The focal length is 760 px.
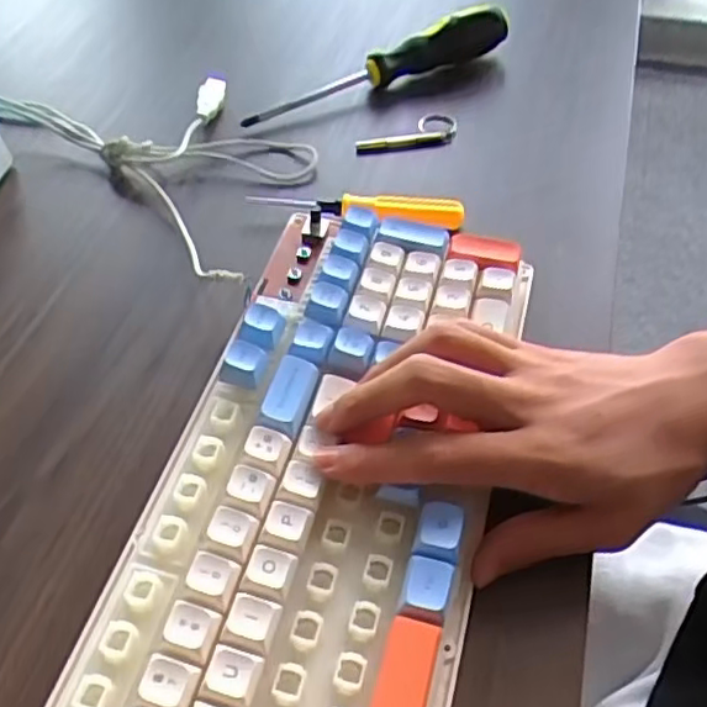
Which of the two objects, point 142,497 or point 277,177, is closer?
point 142,497

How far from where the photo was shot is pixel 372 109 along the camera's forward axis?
0.535 meters

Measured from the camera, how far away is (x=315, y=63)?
65.1cm

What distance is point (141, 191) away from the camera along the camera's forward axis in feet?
1.510

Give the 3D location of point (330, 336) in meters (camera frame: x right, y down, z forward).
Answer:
(-0.011, -0.008, 0.347)

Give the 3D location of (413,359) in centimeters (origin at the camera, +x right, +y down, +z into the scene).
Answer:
(2.3, 0.2, 29.4)

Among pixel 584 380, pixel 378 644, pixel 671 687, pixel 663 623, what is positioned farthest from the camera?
pixel 663 623

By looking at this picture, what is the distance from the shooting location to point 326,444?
0.313 metres

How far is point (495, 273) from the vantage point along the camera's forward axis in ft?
1.235

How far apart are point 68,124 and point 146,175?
84mm

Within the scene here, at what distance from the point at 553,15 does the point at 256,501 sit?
0.494m

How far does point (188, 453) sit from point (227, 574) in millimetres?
62

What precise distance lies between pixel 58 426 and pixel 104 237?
0.134 meters

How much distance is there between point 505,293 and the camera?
0.369 metres

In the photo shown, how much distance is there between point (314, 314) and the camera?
1.158 feet

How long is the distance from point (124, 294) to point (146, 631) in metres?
0.214

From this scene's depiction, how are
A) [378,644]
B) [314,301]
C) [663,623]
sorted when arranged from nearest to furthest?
1. [378,644]
2. [314,301]
3. [663,623]

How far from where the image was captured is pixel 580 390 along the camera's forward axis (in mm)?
308

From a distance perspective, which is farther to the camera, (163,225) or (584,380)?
(163,225)

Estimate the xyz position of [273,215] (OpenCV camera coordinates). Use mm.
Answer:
(-47, -82, 449)

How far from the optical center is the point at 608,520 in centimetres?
29.5

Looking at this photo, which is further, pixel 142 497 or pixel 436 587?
pixel 142 497

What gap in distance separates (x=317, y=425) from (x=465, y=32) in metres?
0.354
